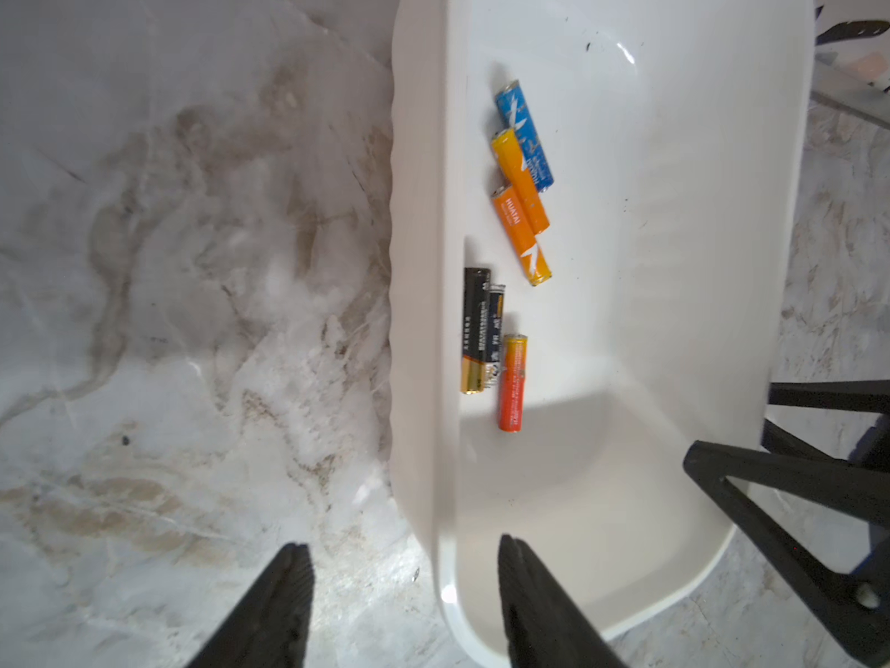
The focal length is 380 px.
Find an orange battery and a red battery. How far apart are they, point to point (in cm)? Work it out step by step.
Orange battery: at (507, 205), depth ≈ 16.7 cm
Red battery: at (510, 411), depth ≈ 18.3 cm
Offset in the image plane ≈ 8.9 cm
Depth offset = 18.3 - 16.7 = 1.6 cm
Distance = √(offset in the image plane² + depth offset²) = √(8.9² + 1.6²) = 9.0 cm
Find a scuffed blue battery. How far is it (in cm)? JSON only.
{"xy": [510, 101], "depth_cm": 16.0}
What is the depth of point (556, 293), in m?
0.20
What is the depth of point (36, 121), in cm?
11.2
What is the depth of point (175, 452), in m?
0.14
